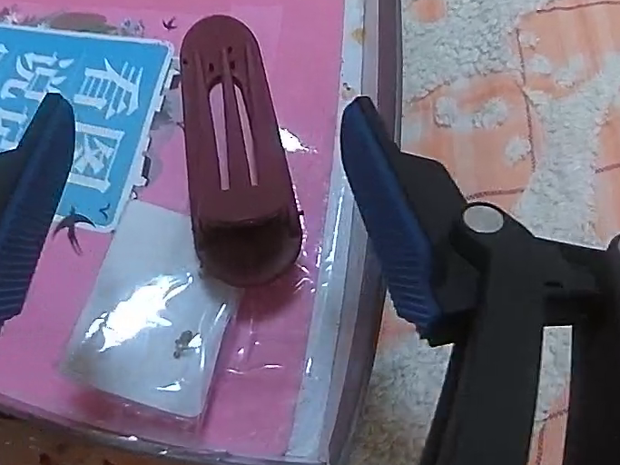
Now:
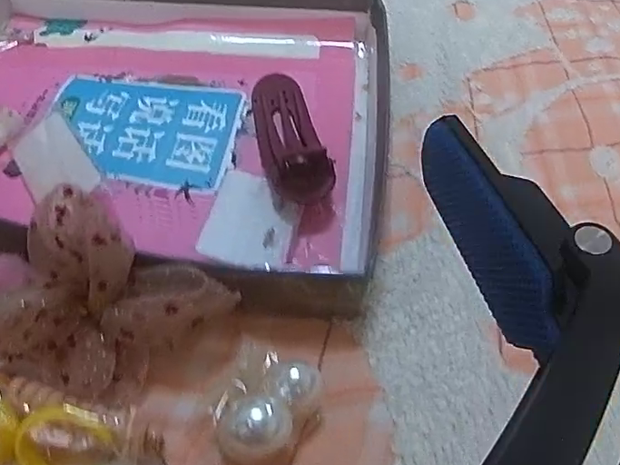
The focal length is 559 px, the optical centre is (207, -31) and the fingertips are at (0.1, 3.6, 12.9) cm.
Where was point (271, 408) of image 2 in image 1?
out of view
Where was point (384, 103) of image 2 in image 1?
[390, 65]
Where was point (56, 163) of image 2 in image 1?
out of view
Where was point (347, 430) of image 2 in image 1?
out of view
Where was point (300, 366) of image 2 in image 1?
out of view
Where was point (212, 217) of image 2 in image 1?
[99, 291]
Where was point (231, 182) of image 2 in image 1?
[136, 219]
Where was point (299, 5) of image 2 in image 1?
out of view
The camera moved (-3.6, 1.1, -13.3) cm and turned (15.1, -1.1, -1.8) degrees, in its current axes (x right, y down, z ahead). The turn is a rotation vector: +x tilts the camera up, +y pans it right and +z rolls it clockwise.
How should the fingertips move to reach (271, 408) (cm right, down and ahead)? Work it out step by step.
Match in image 1: out of view, so can't triangulate
Estimated depth ~ 14.2 cm
Right of the camera ~ 2.1 cm
Down from the camera ~ 14.6 cm
From the fingertips = (right, down, depth) - fingertips = (2.1, 14.6, 14.2) - (0.1, 3.6, 12.9) = (2.0, 11.0, 1.3) cm
Between the fingers? no
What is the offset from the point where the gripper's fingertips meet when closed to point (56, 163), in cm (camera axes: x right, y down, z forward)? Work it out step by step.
Match in image 1: out of view, so can't triangulate
Estimated depth ~ 28.4 cm
Right of the camera ~ -8.2 cm
Down from the camera ~ 10.5 cm
From the fingertips = (right, down, depth) - fingertips = (-8.2, 10.5, 28.4) - (0.1, 3.6, 12.9) = (-8.3, 6.9, 15.5) cm
Between the fingers? no
